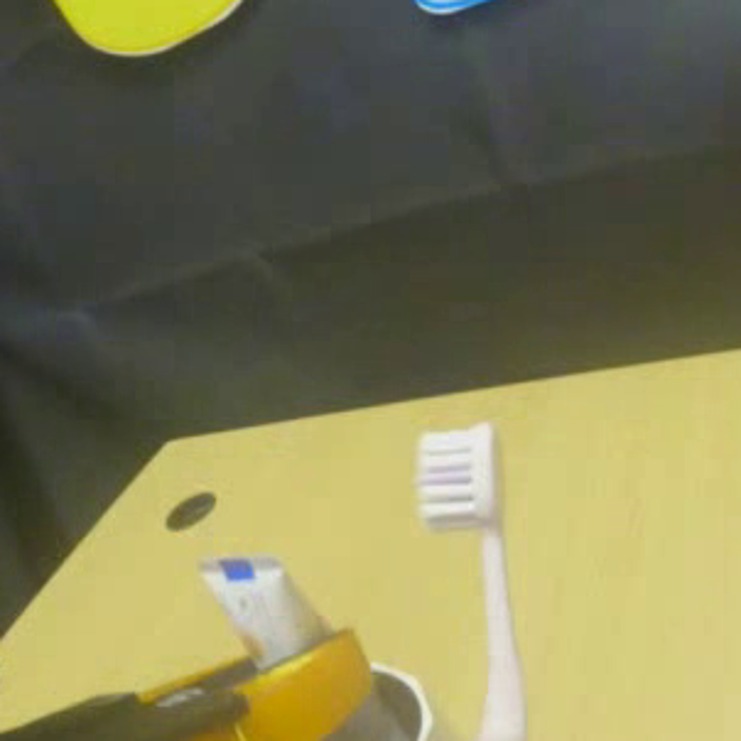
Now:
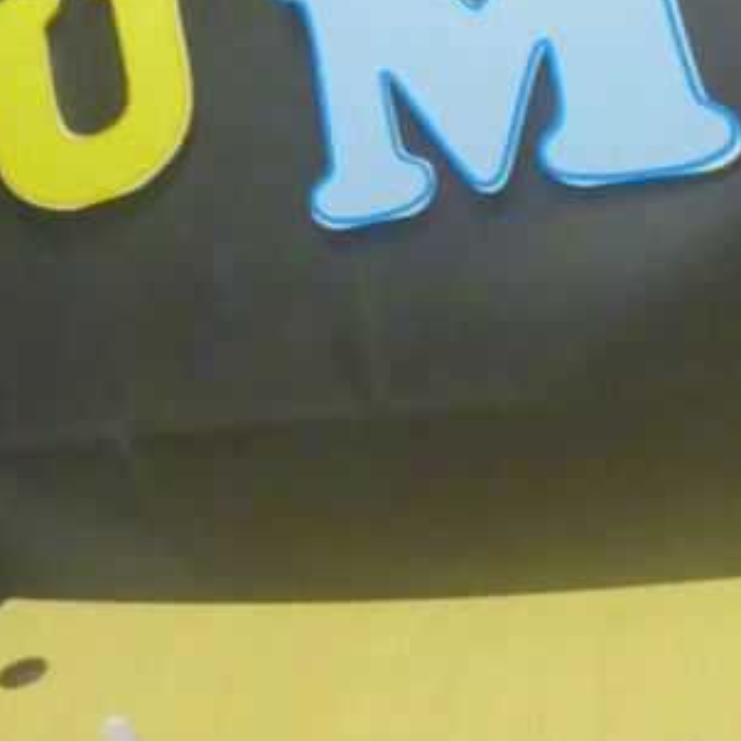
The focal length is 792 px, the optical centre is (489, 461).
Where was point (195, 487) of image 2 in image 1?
[344, 298]
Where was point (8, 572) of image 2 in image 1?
[163, 415]
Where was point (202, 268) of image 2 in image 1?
[312, 78]
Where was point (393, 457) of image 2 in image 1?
[547, 238]
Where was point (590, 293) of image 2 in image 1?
[726, 48]
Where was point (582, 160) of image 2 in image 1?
out of view
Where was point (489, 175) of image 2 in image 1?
out of view
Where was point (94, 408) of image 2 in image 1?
[226, 237]
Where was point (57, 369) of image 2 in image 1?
[180, 206]
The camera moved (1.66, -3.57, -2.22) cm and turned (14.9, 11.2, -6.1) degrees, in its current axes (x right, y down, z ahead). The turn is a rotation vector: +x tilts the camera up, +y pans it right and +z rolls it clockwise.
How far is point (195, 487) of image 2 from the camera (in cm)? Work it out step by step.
In image 1: (344, 298)
Lens distortion: too large to triangulate
Depth by eye ≈ 73.0 cm
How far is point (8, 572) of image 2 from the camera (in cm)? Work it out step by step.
In image 1: (163, 415)
Lens distortion: too large to triangulate
Depth by eye ≈ 82.2 cm
